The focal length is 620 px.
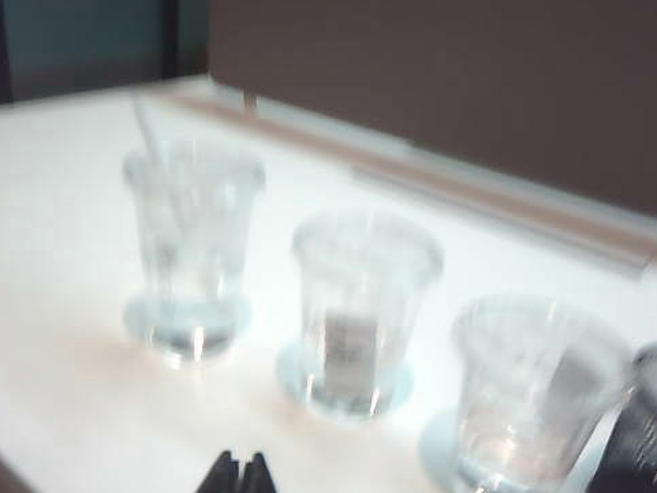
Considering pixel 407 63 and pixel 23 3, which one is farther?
pixel 23 3

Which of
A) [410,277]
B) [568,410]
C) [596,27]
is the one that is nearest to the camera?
[568,410]

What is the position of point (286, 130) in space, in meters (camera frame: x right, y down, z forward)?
(-0.070, -0.192, 1.023)

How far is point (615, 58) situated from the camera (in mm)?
728

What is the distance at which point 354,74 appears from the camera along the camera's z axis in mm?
944

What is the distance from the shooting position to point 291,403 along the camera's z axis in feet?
1.423

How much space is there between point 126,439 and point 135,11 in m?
3.440

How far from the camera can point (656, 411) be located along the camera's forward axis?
322mm

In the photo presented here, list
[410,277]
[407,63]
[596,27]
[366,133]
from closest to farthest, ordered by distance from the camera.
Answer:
[410,277]
[596,27]
[407,63]
[366,133]

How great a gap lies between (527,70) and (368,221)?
476 millimetres

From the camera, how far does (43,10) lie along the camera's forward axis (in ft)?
9.762

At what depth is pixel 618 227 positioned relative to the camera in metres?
0.793

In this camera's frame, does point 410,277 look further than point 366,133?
No

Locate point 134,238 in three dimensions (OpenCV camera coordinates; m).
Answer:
(-0.199, -0.008, 0.629)

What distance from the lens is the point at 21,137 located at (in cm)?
85.8

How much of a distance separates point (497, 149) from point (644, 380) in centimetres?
54.9

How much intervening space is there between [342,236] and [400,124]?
0.557 meters

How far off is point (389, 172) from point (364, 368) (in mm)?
531

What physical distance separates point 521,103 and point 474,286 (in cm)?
31.3

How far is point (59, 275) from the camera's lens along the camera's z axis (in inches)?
21.63

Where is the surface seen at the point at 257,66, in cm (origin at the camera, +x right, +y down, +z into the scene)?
(-12.2, -30.9, 105.6)

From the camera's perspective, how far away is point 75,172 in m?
0.765

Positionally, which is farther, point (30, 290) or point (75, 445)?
point (30, 290)
